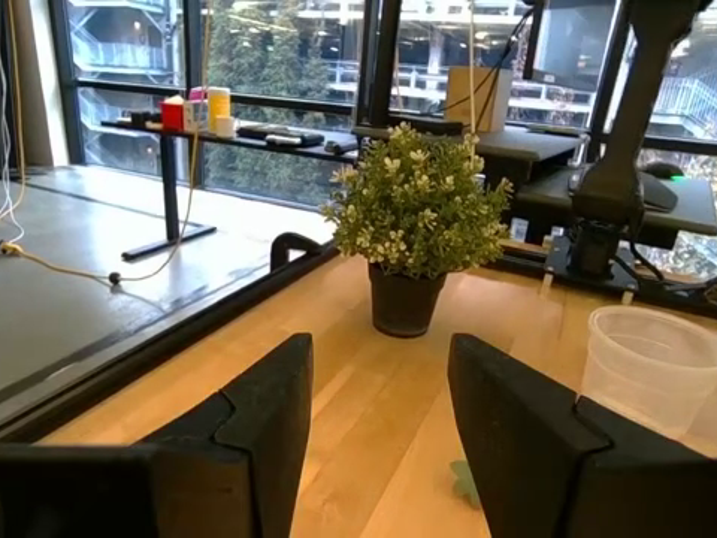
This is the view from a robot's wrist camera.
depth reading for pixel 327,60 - 3460 millimeters
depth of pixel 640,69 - 636 millimeters
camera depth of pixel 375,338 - 531 millimeters
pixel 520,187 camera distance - 1018 millimeters
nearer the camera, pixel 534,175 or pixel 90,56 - pixel 534,175
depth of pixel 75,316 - 2153 millimeters
